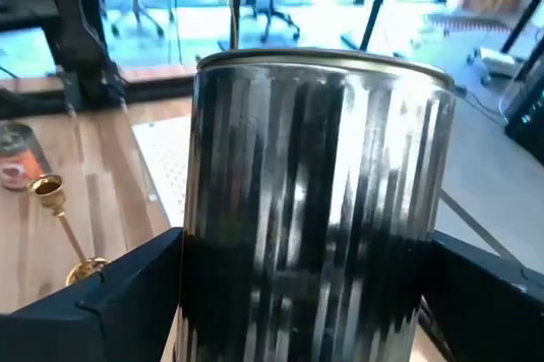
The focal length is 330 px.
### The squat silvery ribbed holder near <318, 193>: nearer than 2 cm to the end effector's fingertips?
no

